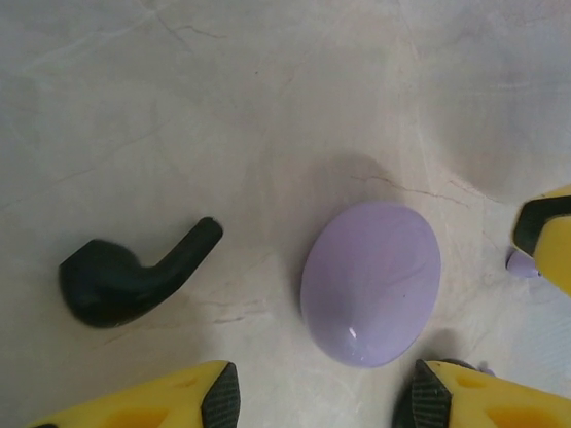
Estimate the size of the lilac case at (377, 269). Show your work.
True size ~ 4.7 cm
Opposite edges: (333, 357), (408, 208)
Apparent size = sqrt((408 - 333)**2 + (357 - 208)**2) = 167 px
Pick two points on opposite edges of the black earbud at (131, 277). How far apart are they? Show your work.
True size ~ 2.6 cm
Opposite edges: (60, 291), (200, 264)
Apparent size = sqrt((200 - 60)**2 + (291 - 264)**2) = 143 px
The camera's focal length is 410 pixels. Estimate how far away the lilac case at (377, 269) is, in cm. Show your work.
Depth = focal length * true size / apparent size = 410 * 4.7 / 167 = 11.5 cm
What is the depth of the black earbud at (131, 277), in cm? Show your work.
Depth = focal length * true size / apparent size = 410 * 2.6 / 143 = 7.5 cm
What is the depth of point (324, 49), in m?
0.106
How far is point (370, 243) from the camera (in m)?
0.110
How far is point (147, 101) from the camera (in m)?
0.080
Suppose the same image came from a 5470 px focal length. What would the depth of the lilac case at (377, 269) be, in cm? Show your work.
Depth = focal length * true size / apparent size = 5470 * 4.7 / 167 = 153.9 cm
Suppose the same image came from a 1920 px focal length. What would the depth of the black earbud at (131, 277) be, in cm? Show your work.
Depth = focal length * true size / apparent size = 1920 * 2.6 / 143 = 34.9 cm
